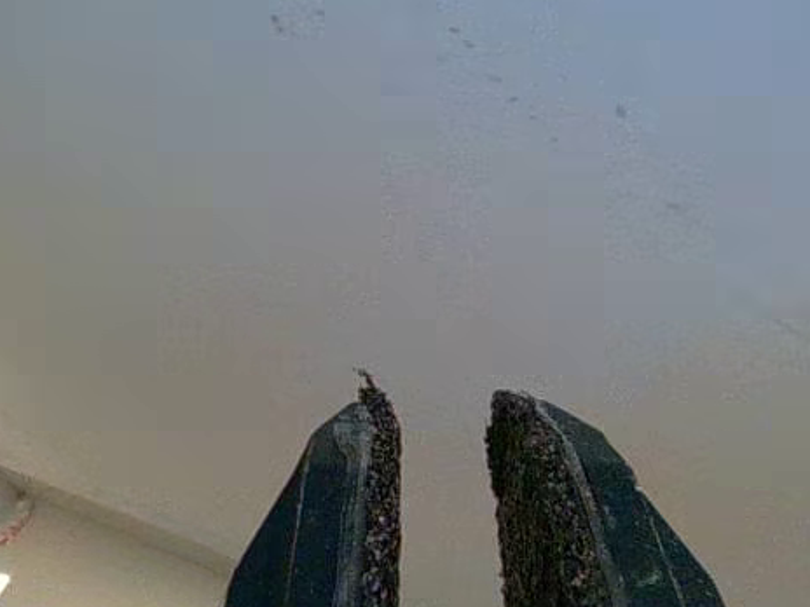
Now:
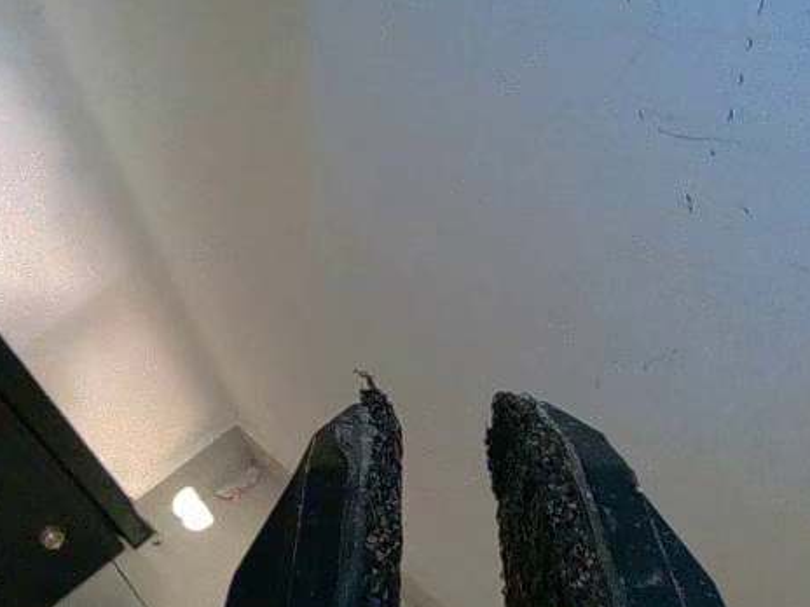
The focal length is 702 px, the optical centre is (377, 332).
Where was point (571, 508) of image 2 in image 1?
on the gripper
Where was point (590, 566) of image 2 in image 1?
on the gripper
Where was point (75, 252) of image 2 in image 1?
out of view
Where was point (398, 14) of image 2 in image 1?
out of view
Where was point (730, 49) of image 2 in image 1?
out of view
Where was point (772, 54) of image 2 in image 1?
out of view
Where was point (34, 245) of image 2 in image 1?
out of view
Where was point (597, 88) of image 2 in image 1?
out of view
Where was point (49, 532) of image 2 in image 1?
out of view
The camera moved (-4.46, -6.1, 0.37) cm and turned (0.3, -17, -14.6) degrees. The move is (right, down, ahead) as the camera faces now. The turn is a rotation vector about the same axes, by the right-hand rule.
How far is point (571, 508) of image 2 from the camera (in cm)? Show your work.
In image 1: it moves with the camera, so can't triangulate
Estimated depth: about 8.2 cm
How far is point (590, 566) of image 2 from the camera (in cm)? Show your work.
In image 1: it moves with the camera, so can't triangulate
Estimated depth: about 7.4 cm
